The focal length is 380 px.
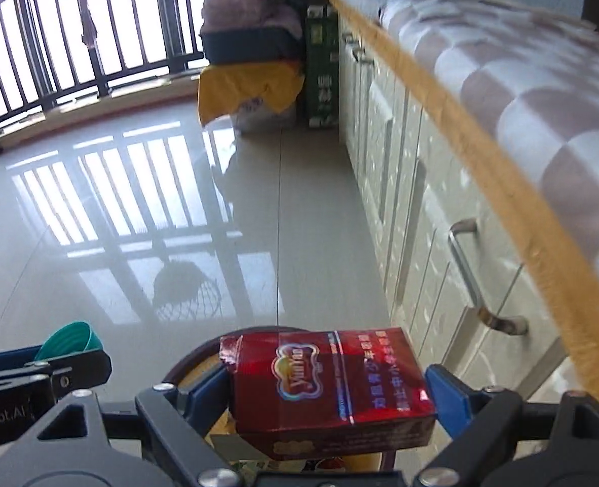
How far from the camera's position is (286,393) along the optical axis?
118 millimetres

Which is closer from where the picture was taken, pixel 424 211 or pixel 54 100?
pixel 424 211

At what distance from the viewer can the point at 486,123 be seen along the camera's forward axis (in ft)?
0.52

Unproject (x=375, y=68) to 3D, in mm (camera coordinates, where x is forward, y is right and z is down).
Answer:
(579, 122, -297)

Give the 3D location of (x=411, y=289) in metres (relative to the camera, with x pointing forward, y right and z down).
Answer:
(0.468, 0.143, 0.059)

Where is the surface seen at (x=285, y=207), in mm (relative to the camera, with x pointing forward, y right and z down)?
(998, -39, -96)

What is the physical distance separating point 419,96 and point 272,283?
1.900ft

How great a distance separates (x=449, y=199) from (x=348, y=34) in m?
0.64

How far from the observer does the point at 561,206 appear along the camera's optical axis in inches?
4.32

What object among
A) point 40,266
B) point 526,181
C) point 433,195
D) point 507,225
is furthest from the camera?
point 40,266

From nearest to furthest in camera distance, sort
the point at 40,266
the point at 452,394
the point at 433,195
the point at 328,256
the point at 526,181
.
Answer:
the point at 452,394
the point at 526,181
the point at 433,195
the point at 328,256
the point at 40,266

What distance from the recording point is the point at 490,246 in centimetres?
23.7

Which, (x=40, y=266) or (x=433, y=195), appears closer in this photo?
(x=433, y=195)

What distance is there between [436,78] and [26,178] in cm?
179.3

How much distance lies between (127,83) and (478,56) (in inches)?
77.76

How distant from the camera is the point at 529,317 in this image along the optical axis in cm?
18.6

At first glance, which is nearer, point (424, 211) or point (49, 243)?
point (424, 211)

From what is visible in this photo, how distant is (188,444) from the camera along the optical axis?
64 mm

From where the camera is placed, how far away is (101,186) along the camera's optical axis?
1.20m

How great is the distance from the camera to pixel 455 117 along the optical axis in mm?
209

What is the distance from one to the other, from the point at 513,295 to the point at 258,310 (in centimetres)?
59.8

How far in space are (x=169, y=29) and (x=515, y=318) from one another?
6.247 ft

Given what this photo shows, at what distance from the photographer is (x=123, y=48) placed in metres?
1.58
